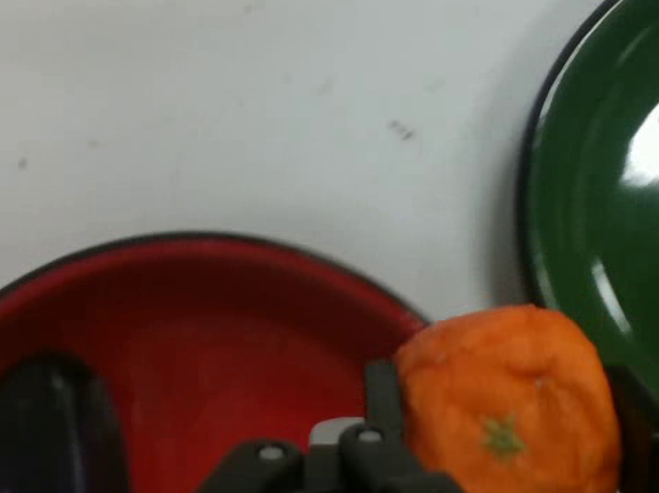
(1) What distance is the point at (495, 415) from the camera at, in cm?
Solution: Relative to the camera, the point at (495, 415) sits at a depth of 15.7 cm.
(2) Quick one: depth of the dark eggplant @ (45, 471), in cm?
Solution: The dark eggplant @ (45, 471) is at a depth of 27.8 cm.
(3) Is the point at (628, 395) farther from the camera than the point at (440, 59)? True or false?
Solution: False
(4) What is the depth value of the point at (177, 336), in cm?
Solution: The range from the camera to the point at (177, 336) is 31.7 cm.
